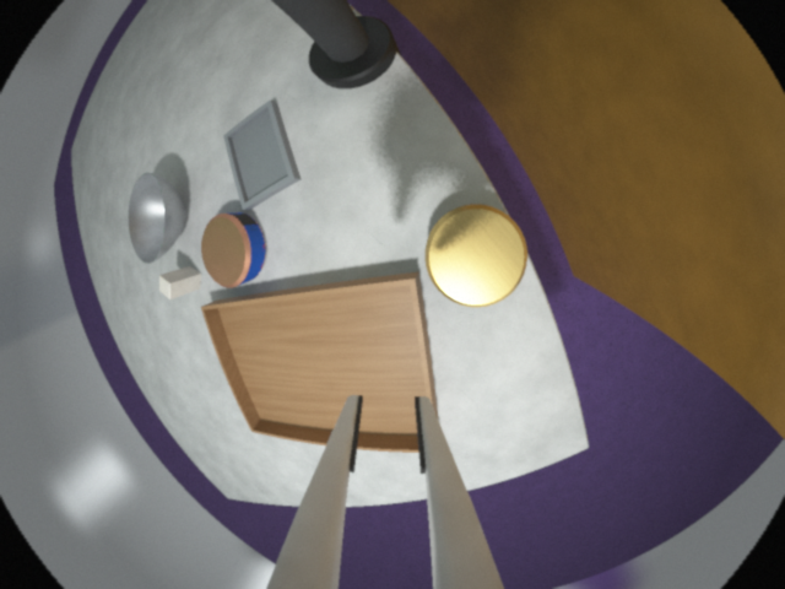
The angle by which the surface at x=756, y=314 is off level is 90°.
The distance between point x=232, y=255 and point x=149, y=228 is 21 centimeters.
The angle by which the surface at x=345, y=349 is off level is 0°.
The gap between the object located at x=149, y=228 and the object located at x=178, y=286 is 2 centimeters.
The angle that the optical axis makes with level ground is 70°.
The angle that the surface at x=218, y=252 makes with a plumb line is 90°.
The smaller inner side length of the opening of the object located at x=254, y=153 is 6 centimeters.
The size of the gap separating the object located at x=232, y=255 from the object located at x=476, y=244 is 18 centimeters.
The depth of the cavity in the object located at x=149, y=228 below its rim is 6 centimeters.
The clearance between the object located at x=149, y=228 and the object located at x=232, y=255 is 5 centimeters.
